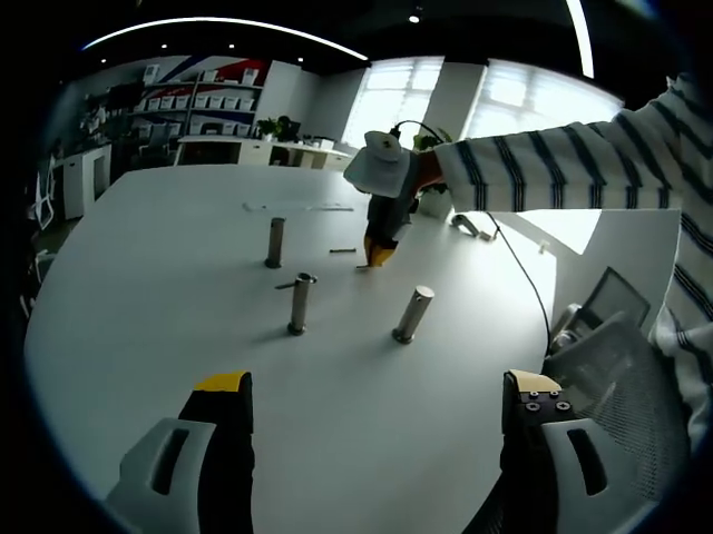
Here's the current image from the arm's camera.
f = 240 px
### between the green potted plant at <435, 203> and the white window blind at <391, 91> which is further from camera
white window blind

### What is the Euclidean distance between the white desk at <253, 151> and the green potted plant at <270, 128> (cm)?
59.8

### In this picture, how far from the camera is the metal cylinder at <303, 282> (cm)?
19.1

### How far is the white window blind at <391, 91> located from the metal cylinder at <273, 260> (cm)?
401.6

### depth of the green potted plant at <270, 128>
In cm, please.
257.3

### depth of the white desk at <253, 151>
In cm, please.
229.5

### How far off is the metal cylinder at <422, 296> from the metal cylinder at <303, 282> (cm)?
11.4

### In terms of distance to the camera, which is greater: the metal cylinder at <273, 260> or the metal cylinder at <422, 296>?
metal cylinder at <273, 260>

